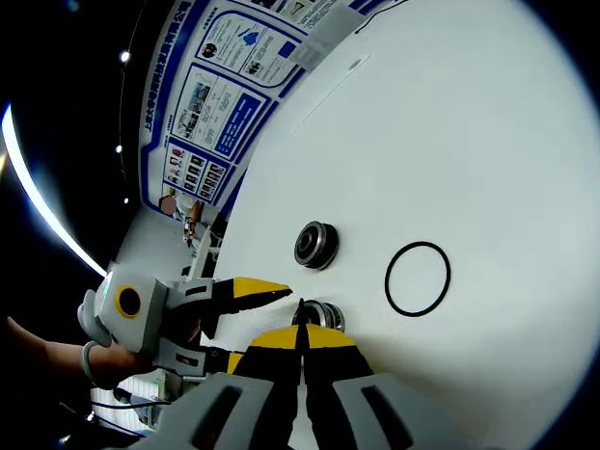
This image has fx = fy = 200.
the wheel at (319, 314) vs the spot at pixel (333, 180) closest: wheel at (319, 314)
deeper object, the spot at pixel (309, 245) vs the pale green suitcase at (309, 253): Not in view.
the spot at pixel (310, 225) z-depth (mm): 188
